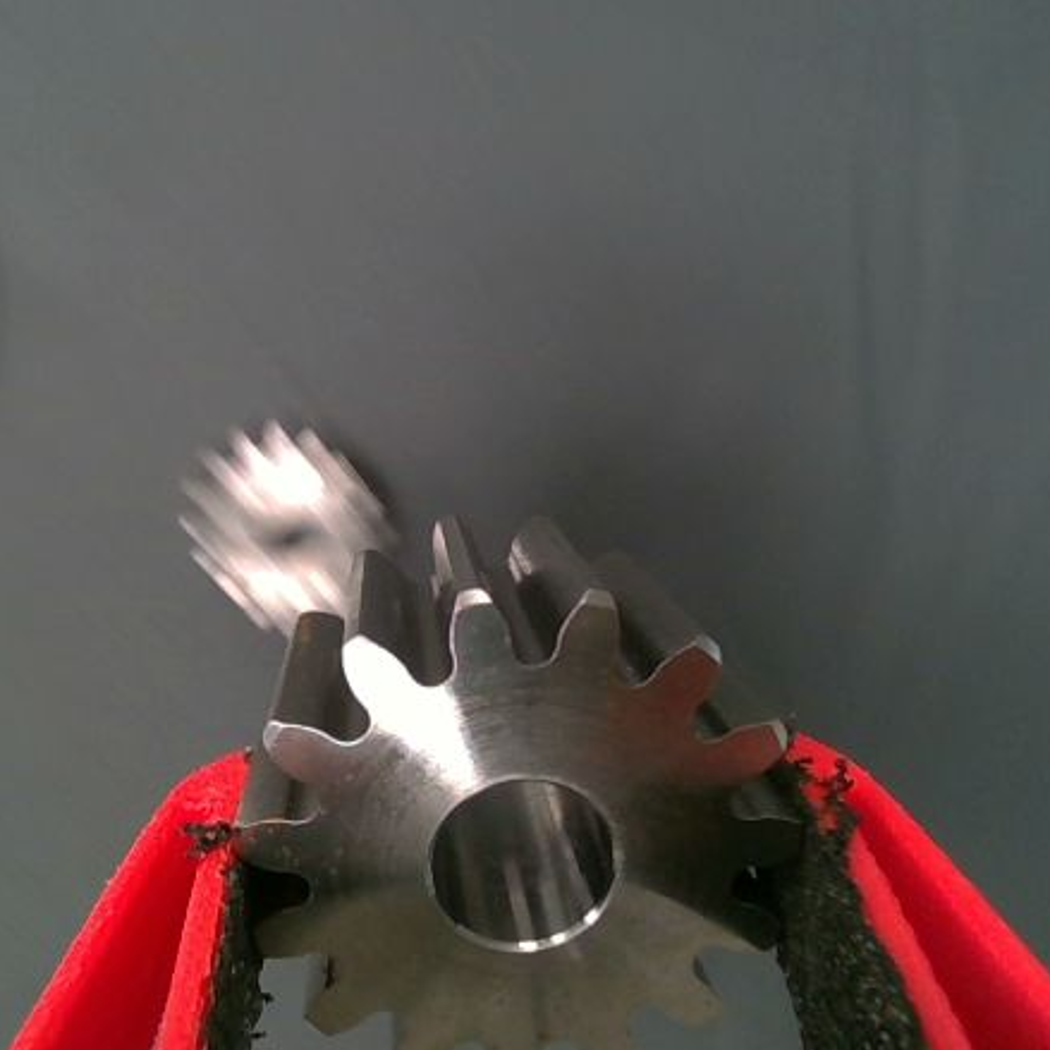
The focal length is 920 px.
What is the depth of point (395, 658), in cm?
7.6
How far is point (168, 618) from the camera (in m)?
0.241
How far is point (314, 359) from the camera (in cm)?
22.5
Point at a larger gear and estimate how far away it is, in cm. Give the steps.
Location: (515, 843)
Edge pixels: (264, 744), (749, 872)
Size in the image = √((749 − 264)² + (872 − 744)²) = 502 px
Real size ≈ 4.3 cm
Distance = focal length × real size ÷ size in the image = 920 × 4.3 ÷ 502 = 7.9 cm
